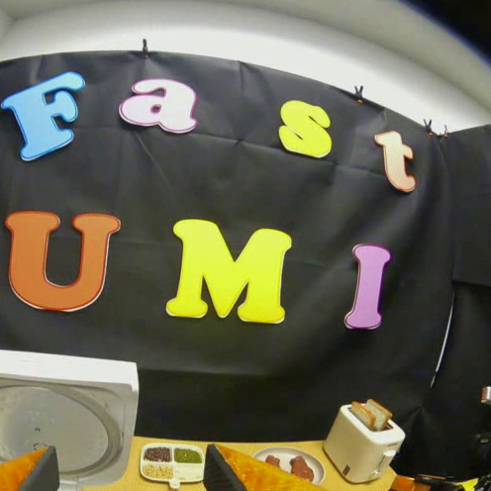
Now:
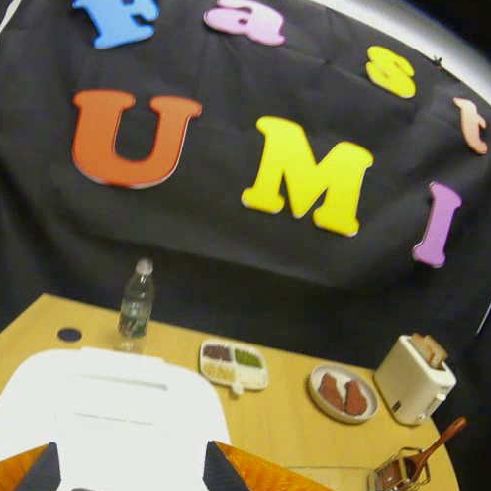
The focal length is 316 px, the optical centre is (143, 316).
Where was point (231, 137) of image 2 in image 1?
[150, 248]
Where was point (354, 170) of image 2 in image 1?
[273, 257]
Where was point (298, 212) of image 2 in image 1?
[222, 312]
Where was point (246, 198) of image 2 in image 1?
[171, 308]
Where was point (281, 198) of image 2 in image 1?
[204, 302]
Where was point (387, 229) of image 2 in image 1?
[314, 306]
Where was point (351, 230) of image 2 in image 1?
[277, 318]
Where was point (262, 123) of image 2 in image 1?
[178, 228]
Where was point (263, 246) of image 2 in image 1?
[193, 351]
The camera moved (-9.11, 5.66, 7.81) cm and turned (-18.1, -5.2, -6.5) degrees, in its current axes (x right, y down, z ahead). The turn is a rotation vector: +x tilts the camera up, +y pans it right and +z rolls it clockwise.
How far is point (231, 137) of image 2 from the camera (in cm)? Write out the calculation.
Same point in image 1: (150, 248)
Lens distortion: too large to triangulate
Depth by eye ≈ 63.0 cm
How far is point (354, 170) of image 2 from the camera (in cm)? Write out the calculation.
Same point in image 1: (273, 257)
Lens distortion: too large to triangulate
Depth by eye ≈ 60.1 cm
